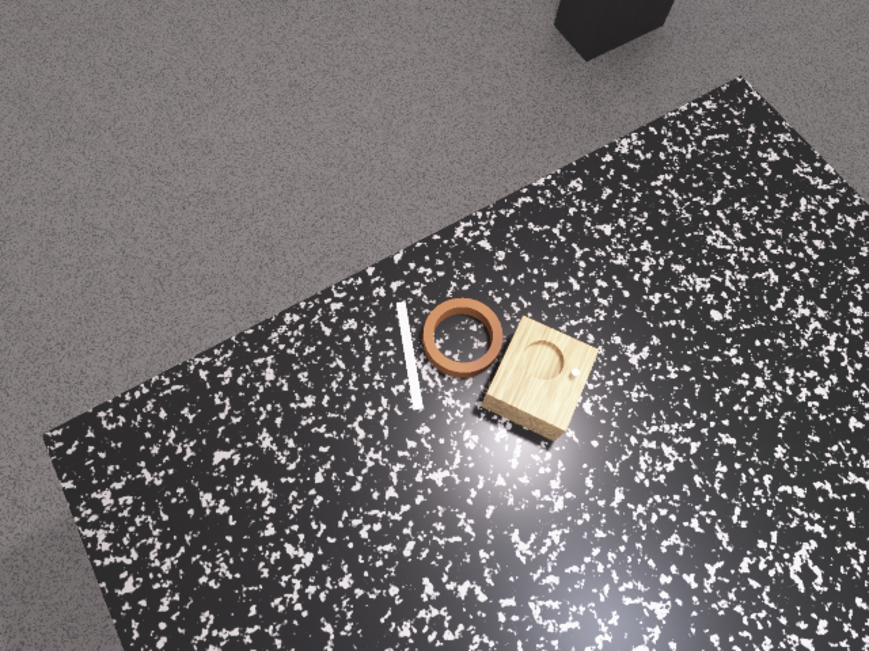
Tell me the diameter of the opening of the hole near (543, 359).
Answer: around 5.0 centimetres
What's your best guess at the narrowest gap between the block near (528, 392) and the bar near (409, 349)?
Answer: around 7.3 centimetres
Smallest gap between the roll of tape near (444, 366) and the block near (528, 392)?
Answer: around 0.8 centimetres
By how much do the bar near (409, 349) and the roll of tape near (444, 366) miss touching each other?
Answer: around 1.4 centimetres
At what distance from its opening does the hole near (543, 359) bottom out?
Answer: around 1.3 centimetres
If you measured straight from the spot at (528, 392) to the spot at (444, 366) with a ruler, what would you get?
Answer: around 11.1 centimetres
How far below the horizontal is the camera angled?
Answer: around 68 deg
